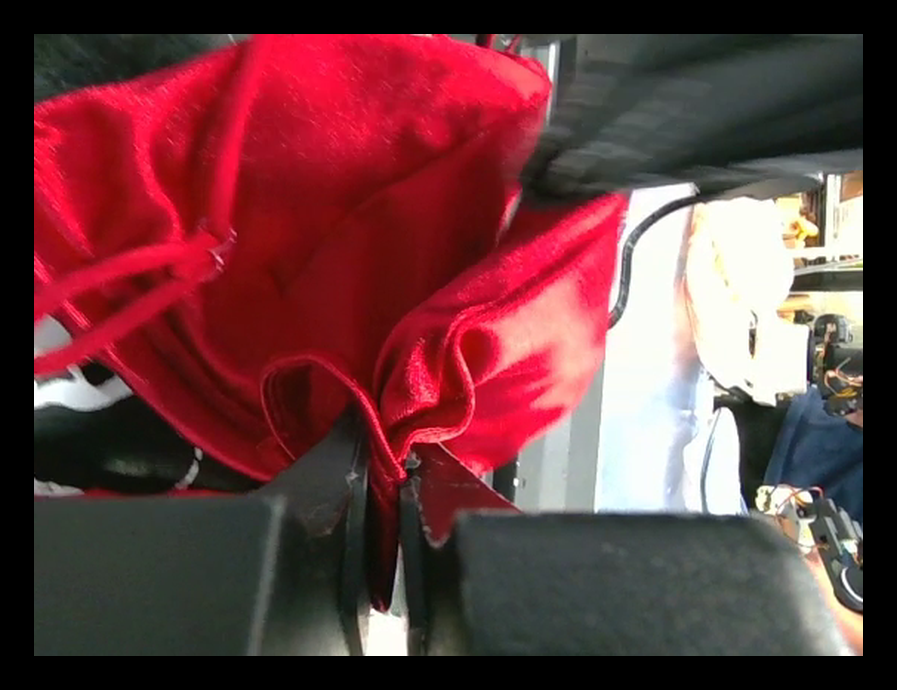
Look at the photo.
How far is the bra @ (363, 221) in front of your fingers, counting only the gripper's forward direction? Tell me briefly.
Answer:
About 3.3 cm along the axis.
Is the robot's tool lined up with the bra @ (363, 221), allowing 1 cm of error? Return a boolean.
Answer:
false
